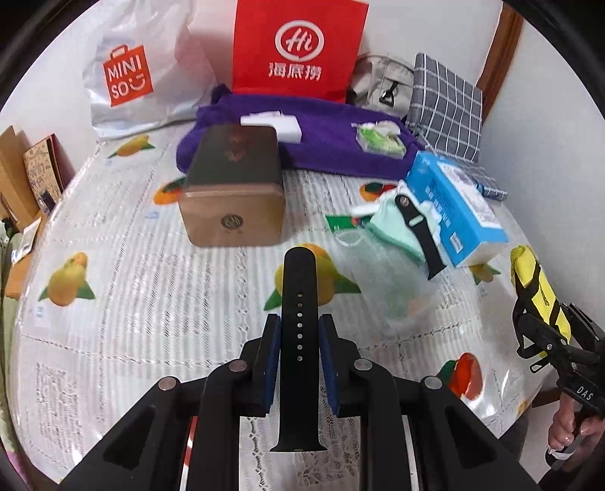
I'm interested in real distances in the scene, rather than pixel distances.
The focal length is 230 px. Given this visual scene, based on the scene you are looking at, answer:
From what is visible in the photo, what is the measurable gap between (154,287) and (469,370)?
30.4 centimetres

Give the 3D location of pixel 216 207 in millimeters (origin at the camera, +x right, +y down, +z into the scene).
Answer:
(-61, -41, 161)

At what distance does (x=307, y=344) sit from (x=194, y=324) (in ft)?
0.305

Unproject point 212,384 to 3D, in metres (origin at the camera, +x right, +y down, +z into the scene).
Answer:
(-0.029, 0.042, 0.068)

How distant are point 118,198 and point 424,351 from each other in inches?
14.56

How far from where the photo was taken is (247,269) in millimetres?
194

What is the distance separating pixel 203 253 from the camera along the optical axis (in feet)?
0.639

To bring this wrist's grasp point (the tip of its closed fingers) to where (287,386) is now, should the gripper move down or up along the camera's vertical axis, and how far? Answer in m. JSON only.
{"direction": "down", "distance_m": 0.030}

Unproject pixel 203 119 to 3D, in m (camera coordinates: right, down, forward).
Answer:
(-0.125, -0.187, 0.244)

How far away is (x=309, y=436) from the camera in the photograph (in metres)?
0.099

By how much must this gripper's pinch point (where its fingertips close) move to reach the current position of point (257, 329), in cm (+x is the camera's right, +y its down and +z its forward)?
(-3.0, 1.5, 3.4)

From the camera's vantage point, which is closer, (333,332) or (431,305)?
(333,332)

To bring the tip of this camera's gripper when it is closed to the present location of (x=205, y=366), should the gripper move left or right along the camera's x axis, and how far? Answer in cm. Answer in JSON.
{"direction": "left", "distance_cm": 6.6}

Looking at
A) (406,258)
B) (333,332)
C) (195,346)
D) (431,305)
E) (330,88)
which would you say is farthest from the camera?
(330,88)

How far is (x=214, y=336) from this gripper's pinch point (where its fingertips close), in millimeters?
69

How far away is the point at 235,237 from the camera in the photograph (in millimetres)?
192

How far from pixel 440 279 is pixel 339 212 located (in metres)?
0.137

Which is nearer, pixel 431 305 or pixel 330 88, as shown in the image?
pixel 431 305

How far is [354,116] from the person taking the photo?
0.392 m

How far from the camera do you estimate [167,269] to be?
18.0cm

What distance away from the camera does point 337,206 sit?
256 mm

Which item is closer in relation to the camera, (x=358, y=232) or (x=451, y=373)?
(x=451, y=373)

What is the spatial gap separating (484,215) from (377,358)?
8.65 inches

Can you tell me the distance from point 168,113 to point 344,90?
331 millimetres

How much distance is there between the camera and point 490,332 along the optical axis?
194 millimetres

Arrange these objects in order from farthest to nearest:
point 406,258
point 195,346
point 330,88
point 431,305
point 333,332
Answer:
point 330,88 → point 406,258 → point 431,305 → point 195,346 → point 333,332

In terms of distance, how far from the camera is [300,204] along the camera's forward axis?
24.7 cm
